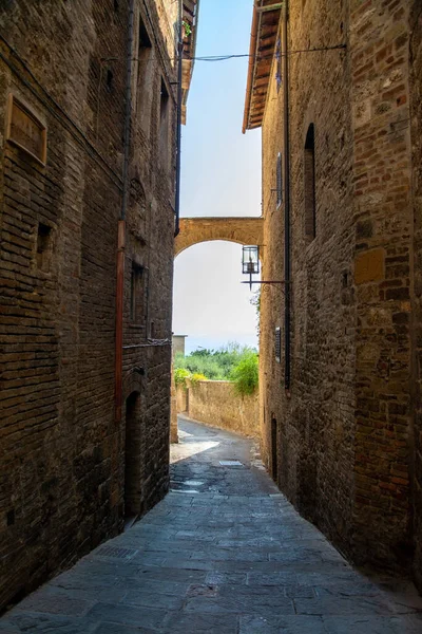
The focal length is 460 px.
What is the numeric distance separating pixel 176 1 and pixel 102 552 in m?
10.5

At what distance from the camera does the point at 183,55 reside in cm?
1109

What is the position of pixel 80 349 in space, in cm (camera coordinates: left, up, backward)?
(140, -34, -491)

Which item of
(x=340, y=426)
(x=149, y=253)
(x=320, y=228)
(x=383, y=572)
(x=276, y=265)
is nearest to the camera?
(x=383, y=572)

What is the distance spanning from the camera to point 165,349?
9461 mm

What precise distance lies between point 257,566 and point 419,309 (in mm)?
2996

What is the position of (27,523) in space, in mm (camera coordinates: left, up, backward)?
(1476, -1663, -3697)

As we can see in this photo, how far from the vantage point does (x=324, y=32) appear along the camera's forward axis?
20.1 ft

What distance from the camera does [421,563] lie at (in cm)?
378

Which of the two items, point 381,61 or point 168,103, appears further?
point 168,103

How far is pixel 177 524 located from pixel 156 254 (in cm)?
463

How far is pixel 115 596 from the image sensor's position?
3670 mm

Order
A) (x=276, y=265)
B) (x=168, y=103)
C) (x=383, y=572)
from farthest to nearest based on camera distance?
(x=276, y=265)
(x=168, y=103)
(x=383, y=572)

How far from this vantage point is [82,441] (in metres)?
4.92

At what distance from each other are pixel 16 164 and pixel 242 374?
60.9 ft

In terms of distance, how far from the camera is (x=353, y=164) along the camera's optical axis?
4.68 metres

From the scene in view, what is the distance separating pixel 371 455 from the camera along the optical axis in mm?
4383

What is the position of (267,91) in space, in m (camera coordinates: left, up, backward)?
(-1.72, 6.85, -13.95)

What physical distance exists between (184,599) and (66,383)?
2187 millimetres

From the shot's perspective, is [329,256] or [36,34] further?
[329,256]

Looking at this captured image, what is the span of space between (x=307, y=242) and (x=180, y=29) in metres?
5.96

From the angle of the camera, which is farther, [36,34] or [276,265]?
[276,265]

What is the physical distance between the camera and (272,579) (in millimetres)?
4219
